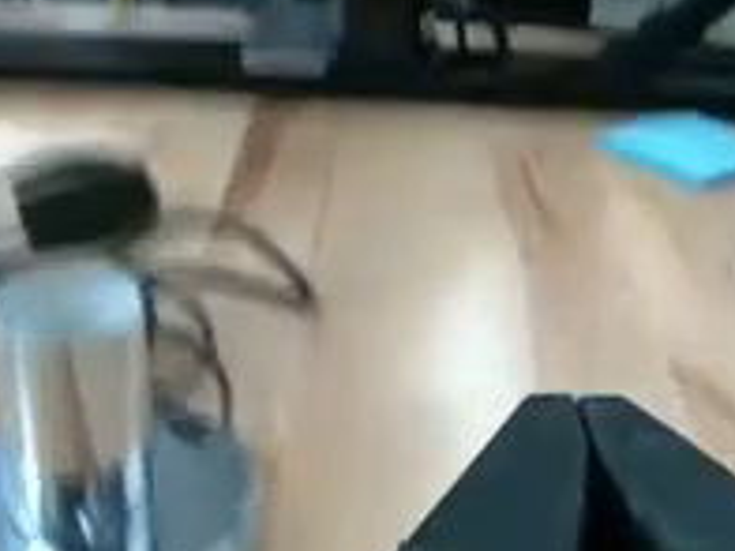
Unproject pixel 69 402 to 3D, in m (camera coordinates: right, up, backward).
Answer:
(-0.073, -0.031, -0.308)

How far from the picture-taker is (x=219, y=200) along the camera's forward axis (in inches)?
22.67

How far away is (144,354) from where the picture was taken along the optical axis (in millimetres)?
317

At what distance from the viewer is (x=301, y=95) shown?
71.3cm

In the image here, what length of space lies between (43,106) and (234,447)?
0.368 meters

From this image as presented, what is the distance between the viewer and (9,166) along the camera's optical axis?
0.599 metres

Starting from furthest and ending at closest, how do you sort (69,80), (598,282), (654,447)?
(69,80) > (598,282) > (654,447)

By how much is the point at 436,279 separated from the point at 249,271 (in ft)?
0.254

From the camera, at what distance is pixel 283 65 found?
713 millimetres

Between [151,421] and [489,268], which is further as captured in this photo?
[489,268]

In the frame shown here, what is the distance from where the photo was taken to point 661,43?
0.700m

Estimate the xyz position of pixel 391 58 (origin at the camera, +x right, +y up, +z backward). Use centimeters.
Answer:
(1.6, 12.9, -71.7)

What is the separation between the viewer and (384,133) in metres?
0.664

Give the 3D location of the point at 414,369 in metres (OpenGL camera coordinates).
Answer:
(0.018, -0.034, -0.442)

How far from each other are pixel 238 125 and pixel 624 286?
0.836ft

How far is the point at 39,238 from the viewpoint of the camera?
0.497 m

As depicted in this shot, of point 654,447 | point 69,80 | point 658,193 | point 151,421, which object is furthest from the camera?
point 69,80

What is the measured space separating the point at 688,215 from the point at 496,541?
524 mm

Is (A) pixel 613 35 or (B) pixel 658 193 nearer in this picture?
(B) pixel 658 193

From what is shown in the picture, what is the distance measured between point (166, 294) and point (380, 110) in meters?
0.249

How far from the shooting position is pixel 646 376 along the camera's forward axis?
440 millimetres

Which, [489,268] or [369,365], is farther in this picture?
[489,268]

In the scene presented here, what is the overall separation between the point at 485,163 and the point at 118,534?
1.154ft
